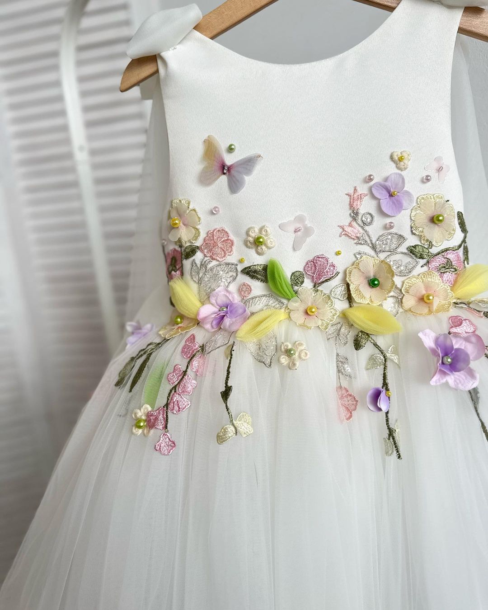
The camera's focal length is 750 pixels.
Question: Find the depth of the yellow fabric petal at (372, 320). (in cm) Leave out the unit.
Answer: 62.3

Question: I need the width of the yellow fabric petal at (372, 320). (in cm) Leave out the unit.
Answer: 2.4

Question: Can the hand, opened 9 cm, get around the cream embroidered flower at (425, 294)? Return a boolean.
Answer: true

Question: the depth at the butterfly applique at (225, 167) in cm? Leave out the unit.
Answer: 66.6

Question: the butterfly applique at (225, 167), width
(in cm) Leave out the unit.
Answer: 4.5

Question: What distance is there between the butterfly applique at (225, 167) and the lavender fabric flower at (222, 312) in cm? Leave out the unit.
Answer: 12.8

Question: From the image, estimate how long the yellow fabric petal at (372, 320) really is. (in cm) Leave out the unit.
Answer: 5.0

